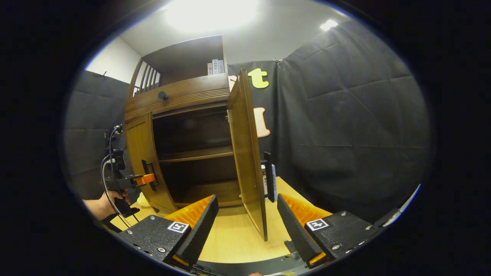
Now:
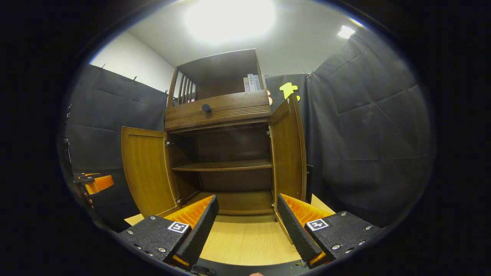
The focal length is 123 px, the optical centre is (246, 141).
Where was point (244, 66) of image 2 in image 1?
[210, 52]
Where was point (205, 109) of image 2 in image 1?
[161, 97]
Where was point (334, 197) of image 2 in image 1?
[308, 186]
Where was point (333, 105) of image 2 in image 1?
[303, 91]
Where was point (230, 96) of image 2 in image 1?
[188, 82]
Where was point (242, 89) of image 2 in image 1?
[204, 75]
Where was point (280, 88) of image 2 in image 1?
[249, 74]
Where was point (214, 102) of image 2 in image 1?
[171, 89]
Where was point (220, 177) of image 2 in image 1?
[187, 169]
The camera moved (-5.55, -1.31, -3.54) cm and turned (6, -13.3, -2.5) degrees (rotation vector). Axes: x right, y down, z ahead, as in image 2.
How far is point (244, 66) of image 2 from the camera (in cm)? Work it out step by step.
Same point in image 1: (210, 52)
Lens distortion: too large to triangulate
Depth by eye ≈ 73.8 cm
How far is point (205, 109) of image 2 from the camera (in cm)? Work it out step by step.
Same point in image 1: (161, 97)
Lens distortion: too large to triangulate
Depth by eye ≈ 50.8 cm
